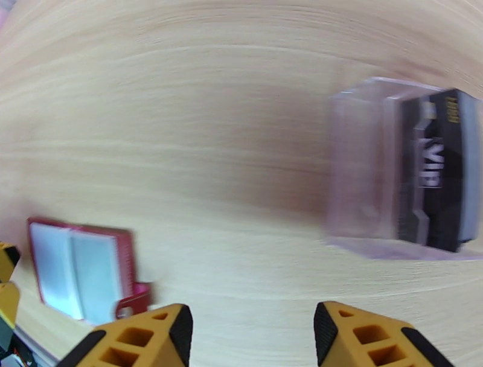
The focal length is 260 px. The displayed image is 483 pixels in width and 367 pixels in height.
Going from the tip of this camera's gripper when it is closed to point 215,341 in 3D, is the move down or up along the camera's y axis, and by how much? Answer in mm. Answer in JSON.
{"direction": "down", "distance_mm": 75}

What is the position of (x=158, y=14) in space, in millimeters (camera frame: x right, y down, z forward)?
(-87, -165, 183)

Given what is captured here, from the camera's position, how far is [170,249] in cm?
18.2

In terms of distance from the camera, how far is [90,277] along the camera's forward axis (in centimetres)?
18.2

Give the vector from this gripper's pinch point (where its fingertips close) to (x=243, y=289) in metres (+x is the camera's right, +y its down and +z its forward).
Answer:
(-0.007, 0.025, 0.087)

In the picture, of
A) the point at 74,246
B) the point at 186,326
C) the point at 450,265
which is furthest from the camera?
the point at 74,246

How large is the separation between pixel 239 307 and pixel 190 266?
1.87 inches

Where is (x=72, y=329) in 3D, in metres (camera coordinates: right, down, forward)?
(-0.203, 0.159, 0.196)

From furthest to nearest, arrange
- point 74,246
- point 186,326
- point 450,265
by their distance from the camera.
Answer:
1. point 74,246
2. point 450,265
3. point 186,326

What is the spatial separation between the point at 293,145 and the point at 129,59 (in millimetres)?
164

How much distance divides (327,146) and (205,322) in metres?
0.16

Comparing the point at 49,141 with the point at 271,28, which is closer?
the point at 271,28

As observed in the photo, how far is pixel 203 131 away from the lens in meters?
0.18

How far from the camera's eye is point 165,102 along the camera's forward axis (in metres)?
0.18

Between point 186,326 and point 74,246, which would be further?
point 74,246

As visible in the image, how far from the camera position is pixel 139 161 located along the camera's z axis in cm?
18.4

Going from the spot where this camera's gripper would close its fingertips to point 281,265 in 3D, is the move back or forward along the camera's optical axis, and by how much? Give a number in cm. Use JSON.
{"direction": "forward", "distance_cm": 8.4}

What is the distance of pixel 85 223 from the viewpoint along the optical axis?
0.625 ft

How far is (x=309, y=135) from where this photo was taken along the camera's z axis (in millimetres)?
171

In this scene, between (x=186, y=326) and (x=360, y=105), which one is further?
(x=360, y=105)

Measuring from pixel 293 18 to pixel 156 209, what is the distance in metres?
0.19

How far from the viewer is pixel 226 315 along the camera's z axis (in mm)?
178

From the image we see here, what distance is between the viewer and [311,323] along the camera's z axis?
171 millimetres

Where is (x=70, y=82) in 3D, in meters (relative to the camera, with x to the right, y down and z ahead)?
(-0.188, -0.113, 0.193)

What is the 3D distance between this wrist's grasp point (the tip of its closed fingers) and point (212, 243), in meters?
0.09

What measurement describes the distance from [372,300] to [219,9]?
0.894 ft

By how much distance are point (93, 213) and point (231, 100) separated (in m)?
0.15
